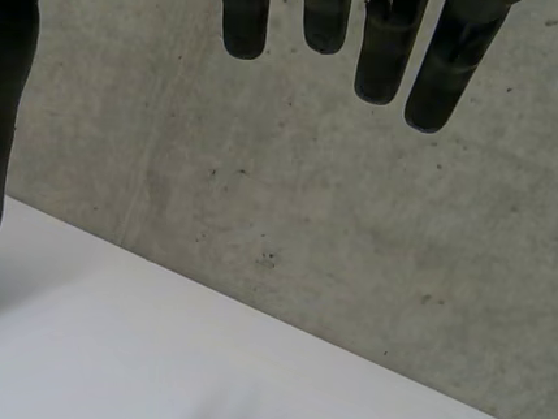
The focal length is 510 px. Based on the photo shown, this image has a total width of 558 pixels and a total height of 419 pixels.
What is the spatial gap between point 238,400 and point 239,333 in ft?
0.418

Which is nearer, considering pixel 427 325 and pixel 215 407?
pixel 215 407

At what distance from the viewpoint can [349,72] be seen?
0.640m

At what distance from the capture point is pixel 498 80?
0.614 m

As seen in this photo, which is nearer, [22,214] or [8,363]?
[8,363]

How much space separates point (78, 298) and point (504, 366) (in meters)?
0.522

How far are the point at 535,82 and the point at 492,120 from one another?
0.057 meters

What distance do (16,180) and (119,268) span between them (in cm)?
23.8

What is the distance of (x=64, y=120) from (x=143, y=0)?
198mm

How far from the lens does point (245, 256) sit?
69.3cm

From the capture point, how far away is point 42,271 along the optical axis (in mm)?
565

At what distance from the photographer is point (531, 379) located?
65.4 centimetres

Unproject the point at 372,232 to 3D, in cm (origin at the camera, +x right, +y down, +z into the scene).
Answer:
(11.6, 2.9, 66.1)

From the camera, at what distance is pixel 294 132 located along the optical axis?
25.96 inches

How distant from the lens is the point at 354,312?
679 millimetres

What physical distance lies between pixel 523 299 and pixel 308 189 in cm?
29.0

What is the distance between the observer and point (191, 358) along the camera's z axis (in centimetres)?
52.8

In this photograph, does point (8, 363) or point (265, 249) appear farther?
point (265, 249)

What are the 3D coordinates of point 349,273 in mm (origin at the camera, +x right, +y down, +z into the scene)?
(89, 84, 673)

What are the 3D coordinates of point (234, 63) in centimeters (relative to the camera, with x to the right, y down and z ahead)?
(-5.7, -18.5, 65.9)

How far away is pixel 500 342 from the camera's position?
65.4 cm
